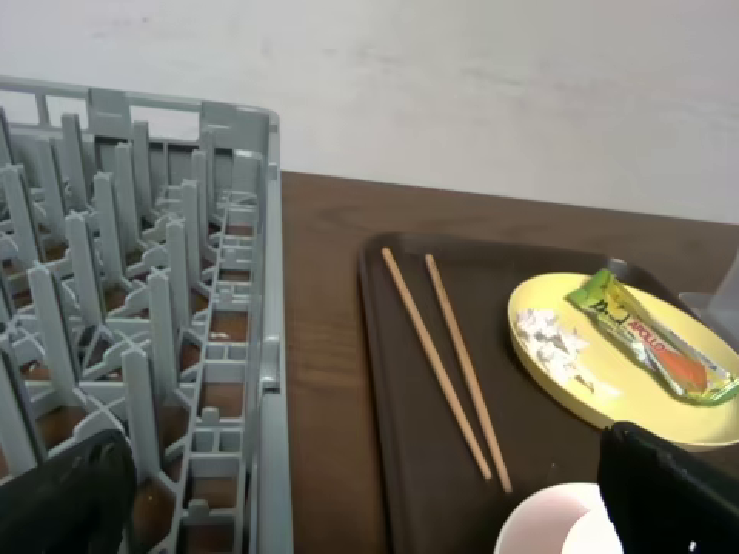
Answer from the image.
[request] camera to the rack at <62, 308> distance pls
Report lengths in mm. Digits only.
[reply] 244
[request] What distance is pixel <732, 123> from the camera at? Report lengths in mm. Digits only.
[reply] 613
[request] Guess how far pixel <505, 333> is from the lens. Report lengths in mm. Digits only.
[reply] 397
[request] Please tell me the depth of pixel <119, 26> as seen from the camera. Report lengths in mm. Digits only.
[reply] 497
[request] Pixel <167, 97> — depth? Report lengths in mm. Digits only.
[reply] 441
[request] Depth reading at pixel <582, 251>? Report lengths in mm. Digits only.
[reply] 522
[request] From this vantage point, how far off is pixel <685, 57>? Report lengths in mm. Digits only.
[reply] 565
